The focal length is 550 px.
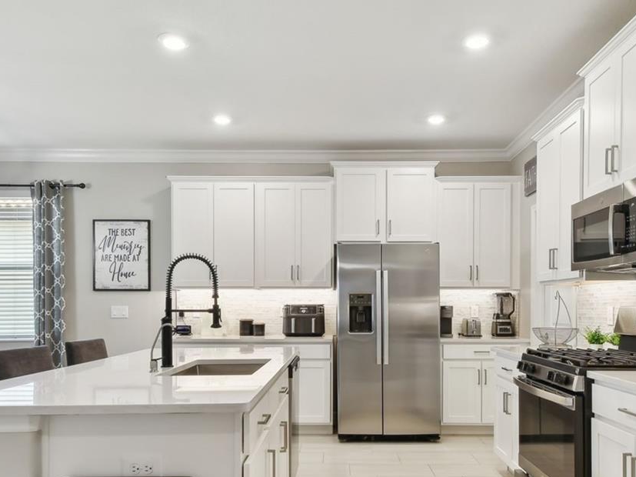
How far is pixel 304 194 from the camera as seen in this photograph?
5317 millimetres

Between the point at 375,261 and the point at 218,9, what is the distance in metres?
2.61

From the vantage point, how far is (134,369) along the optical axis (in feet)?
8.08

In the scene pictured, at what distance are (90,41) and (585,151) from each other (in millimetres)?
2894

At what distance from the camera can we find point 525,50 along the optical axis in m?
3.33

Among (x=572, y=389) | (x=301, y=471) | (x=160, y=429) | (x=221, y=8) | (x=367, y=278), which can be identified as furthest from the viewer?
(x=367, y=278)

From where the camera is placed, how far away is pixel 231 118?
464 cm

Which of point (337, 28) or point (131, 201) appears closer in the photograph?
point (337, 28)

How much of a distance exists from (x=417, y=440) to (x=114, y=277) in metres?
3.36

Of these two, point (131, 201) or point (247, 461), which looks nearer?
point (247, 461)

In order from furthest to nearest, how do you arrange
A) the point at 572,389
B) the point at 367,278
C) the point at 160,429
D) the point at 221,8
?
the point at 367,278, the point at 221,8, the point at 572,389, the point at 160,429

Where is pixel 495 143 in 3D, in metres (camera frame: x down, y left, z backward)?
(-0.90, -1.72, -5.33)

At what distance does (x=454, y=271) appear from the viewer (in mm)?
5185

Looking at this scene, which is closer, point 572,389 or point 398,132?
point 572,389

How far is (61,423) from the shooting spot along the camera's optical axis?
163 cm

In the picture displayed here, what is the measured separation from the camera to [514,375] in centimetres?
331

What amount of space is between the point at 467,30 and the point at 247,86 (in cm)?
157

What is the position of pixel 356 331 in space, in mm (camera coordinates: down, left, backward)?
(849, -349, -4835)

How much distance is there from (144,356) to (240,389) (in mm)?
1567

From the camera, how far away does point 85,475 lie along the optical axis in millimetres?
1609

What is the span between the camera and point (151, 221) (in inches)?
221

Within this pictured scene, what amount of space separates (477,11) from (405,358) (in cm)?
293

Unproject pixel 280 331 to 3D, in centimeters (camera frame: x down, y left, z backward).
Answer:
(95, 37, -548)
